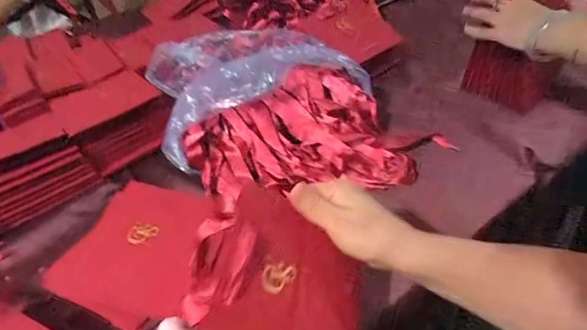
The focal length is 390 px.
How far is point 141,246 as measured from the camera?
0.44 meters

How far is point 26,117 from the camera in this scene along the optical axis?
0.63m

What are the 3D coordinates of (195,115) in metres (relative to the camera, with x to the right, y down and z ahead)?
(-0.135, -0.069, 0.542)

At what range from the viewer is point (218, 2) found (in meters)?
0.94

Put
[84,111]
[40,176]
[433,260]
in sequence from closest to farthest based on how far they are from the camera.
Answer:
[433,260]
[40,176]
[84,111]

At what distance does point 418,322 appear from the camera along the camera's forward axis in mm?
554

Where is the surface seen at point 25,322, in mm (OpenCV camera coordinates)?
(-255, 150, 373)

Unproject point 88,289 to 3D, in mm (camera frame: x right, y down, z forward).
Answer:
(-219, 133, 418)

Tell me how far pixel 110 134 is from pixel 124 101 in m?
0.06

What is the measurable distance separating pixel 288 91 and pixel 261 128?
81 millimetres

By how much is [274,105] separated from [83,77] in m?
0.35

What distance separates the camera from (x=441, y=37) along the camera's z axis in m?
1.04

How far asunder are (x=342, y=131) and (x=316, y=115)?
0.148 ft

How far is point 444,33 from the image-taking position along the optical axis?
3.369 feet

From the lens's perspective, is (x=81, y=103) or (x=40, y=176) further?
(x=81, y=103)

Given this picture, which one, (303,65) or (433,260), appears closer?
(433,260)

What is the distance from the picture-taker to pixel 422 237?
1.080 ft

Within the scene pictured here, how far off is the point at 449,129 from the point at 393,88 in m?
0.12

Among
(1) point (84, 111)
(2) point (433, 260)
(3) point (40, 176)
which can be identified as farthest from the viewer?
(1) point (84, 111)

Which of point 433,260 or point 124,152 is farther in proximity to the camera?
point 124,152

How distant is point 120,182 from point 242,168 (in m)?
0.18

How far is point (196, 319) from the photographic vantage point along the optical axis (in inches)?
11.29

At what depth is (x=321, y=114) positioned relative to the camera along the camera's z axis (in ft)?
1.87
